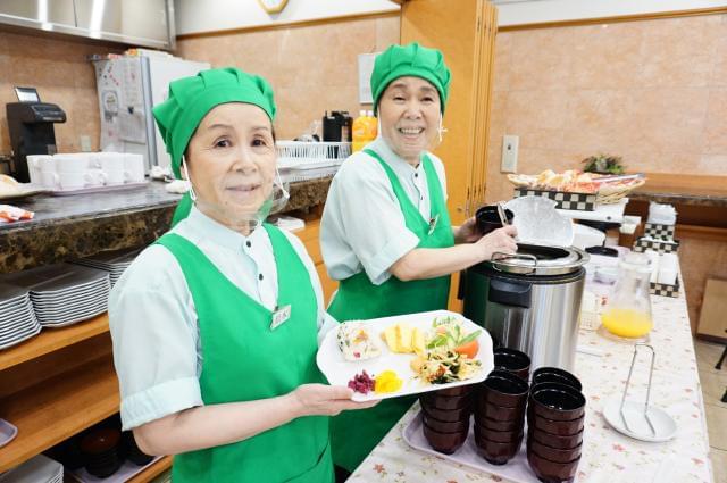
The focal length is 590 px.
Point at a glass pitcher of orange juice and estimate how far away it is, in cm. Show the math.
Location: (629, 299)
Edges: (624, 336), (637, 254)
Apparent size = sqrt((637 - 624)^2 + (336 - 254)^2) = 83 px
Real size ≈ 25.0 cm
Depth = focal length * real size / apparent size = 590 * 25.0 / 83 = 177.7 cm
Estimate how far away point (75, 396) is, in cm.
223.6
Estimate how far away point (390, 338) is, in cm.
139.2
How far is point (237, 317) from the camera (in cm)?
119.7
